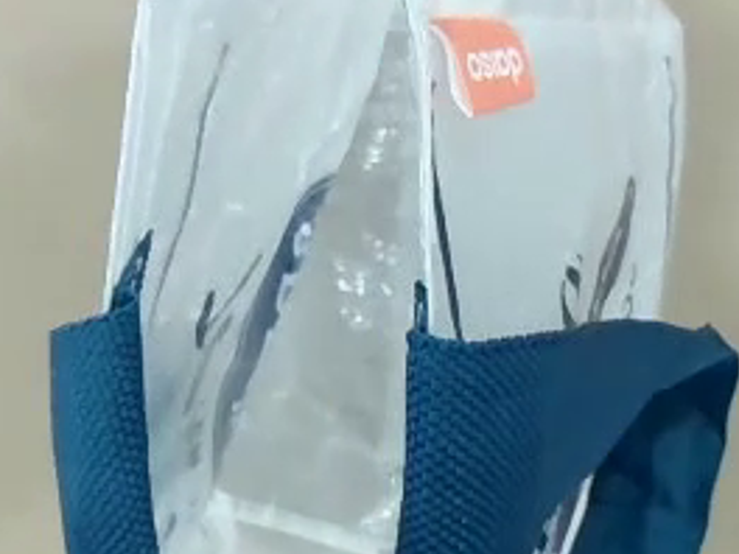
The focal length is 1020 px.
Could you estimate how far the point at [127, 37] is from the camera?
Approximately 439 mm.
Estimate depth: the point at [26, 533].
Roughly 488 mm.
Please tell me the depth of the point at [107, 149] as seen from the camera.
It's about 449 mm away.
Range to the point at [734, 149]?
That's 379 mm.
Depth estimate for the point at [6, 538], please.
Somewhere near 491 mm.
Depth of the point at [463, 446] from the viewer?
The depth is 121 mm.
